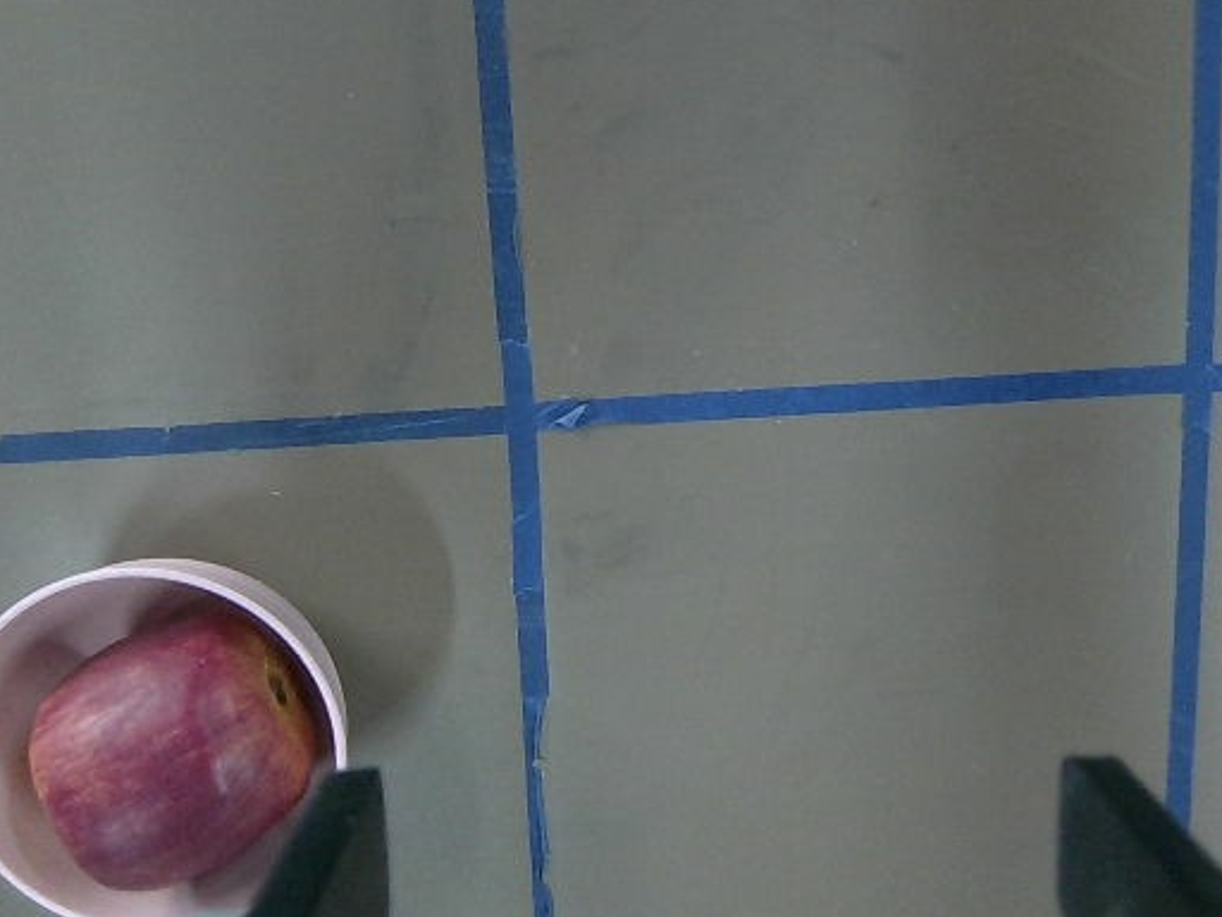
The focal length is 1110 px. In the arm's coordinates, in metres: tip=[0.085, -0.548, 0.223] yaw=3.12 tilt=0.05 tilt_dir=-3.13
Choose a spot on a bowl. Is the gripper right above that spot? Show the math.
Bowl: pixel (72, 614)
Going straight down, the gripper lands at: (641, 495)
Error right in the image: about -0.184 m
Error up in the image: about -0.028 m
Image right, in the arm's axes = (cos(yaw), sin(yaw)) = (cos(3.12), sin(3.12)) = (-1.000, 0.022)
Image up, in the arm's axes = (-sin(yaw), cos(yaw)) = (-0.022, -1.000)
Move = error right * image right + error up * image up = -0.184 * (-1.000, 0.022) + (-0.028) * (-0.022, -1.000) = (0.185, 0.024) m
Target = tip + move = (0.085, -0.548) + (0.185, 0.024) = (0.270, -0.524) m
Distance to move = sqrt(0.185^2 + 0.024^2) = 0.187 m
Lined up (within 0.02 m)? 0.187 >= 0.02, so no
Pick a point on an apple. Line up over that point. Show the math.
Apple: pixel (175, 746)
Going straight down, the gripper lands at: (641, 495)
Error right in the image: about -0.138 m
Error up in the image: about -0.055 m
Image right, in the arm's axes = (cos(yaw), sin(yaw)) = (cos(3.12), sin(3.12)) = (-1.000, 0.022)
Image up, in the arm's axes = (-sin(yaw), cos(yaw)) = (-0.022, -1.000)
Move = error right * image right + error up * image up = -0.138 * (-1.000, 0.022) + (-0.055) * (-0.022, -1.000) = (0.139, 0.052) m
Target = tip + move = (0.085, -0.548) + (0.139, 0.052) = (0.224, -0.496) m
Distance to move = sqrt(0.139^2 + 0.052^2) = 0.148 m
Lined up to begin with (within 0.02 m)? 0.148 >= 0.02, so no
